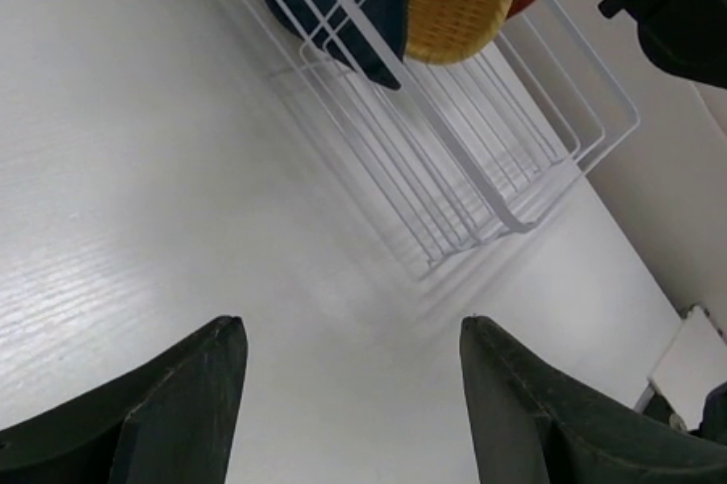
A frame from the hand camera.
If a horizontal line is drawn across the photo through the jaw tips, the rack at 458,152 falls above it.
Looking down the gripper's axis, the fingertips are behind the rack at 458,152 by 26 cm.
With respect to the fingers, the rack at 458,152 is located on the right.
